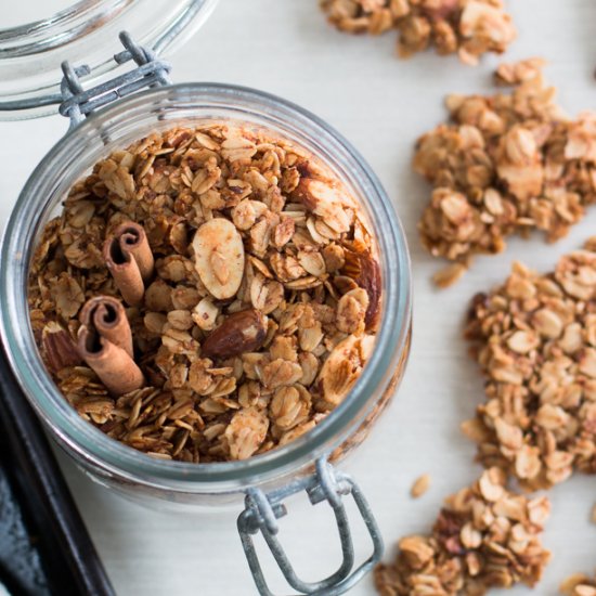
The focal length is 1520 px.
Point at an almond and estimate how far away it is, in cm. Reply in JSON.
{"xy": [366, 282], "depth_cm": 41.3}
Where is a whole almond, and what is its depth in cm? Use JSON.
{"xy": [219, 257], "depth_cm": 40.9}
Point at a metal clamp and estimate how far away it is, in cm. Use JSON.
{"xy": [114, 86], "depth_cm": 42.6}
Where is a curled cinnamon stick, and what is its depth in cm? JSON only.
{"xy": [108, 345], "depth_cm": 38.1}
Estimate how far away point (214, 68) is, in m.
0.522
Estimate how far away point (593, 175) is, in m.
0.507
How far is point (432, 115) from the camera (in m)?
0.525
